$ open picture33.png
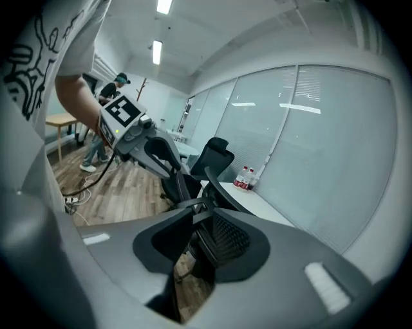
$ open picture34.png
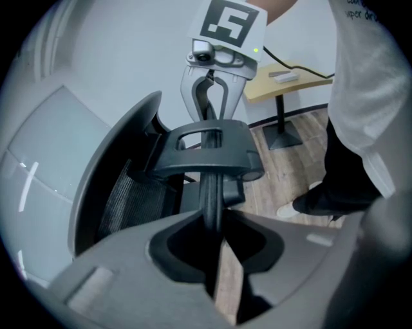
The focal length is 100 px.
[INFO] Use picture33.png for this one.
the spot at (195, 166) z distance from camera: 145 cm
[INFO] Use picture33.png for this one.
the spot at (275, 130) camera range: 90 cm
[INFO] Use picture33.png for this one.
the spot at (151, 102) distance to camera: 345 cm
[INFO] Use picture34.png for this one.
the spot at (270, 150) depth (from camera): 108 cm
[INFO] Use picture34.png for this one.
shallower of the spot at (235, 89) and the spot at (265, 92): the spot at (235, 89)
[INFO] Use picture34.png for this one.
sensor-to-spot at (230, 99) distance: 14 cm
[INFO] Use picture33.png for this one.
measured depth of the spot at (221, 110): 180 cm
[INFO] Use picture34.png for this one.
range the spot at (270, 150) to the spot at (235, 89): 121 cm
